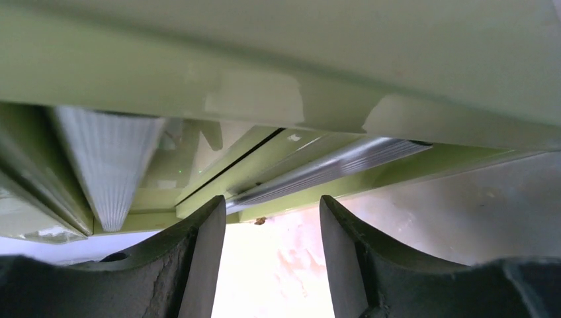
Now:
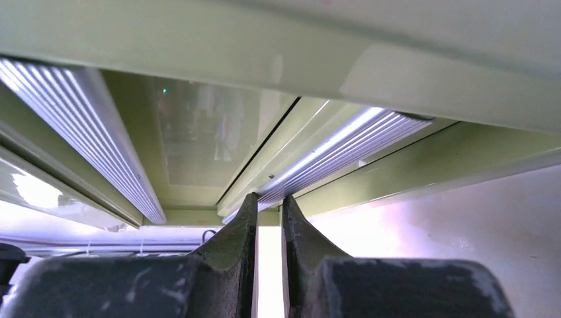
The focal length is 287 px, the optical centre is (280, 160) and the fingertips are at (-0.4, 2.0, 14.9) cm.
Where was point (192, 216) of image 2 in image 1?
[149, 220]
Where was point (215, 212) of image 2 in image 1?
[174, 214]
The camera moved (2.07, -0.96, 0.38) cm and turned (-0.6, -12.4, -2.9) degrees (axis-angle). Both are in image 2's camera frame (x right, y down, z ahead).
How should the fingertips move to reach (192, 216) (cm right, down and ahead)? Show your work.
Same point in image 1: (149, 220)
Lens distortion: small
Corrected for the turn = (149, 220) rotated by (0.6, 12.4, 2.9) degrees = (216, 208)
Shift in x = 216 - 192 = 24 px
Pixels from centre = 216 - 280 = -64 px
Depth = (focal length * move right - pixels from centre * move ahead) / shift = (287 * 2.07 - (-64) * 0.38) / 24 = (594.09 - (-24.32)) / 24 = 618.41 / 24 = 25.8 cm
Right of the camera = (x - centre x) * depth / focal length = (192 - 280) * 25.8 / 287 = -7.9 cm
Down from the camera = (y - centre y) * depth / focal length = (216 - 160) * 25.8 / 287 = 5.0 cm
Offset = (right, down, depth) - fingertips = (-7.9, 5.0, 25.8) - (-0.4, 2.0, 14.9) = (-7.5, 3.0, 10.9) cm
Would closing now pinch that exact spot? no
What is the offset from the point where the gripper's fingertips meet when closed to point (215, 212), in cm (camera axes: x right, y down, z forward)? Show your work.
Same point in image 1: (174, 214)
Lens distortion: small
Corrected for the turn = (174, 214) rotated by (0.6, 12.4, 2.9) degrees = (238, 204)
Shift in x = 238 - 215 = 23 px
Pixels from centre = 238 - 280 = -42 px
Depth = (focal length * move right - pixels from centre * move ahead) / shift = (287 * 2.07 - (-42) * 0.38) / 23 = (594.09 - (-15.96)) / 23 = 610.05 / 23 = 26.5 cm
Right of the camera = (x - centre x) * depth / focal length = (215 - 280) * 26.5 / 287 = -6.0 cm
Down from the camera = (y - centre y) * depth / focal length = (212 - 160) * 26.5 / 287 = 4.8 cm
Offset = (right, down, depth) - fingertips = (-6.0, 4.8, 26.5) - (-0.4, 2.0, 14.9) = (-5.6, 2.8, 11.6) cm
Would closing now pinch that exact spot? no
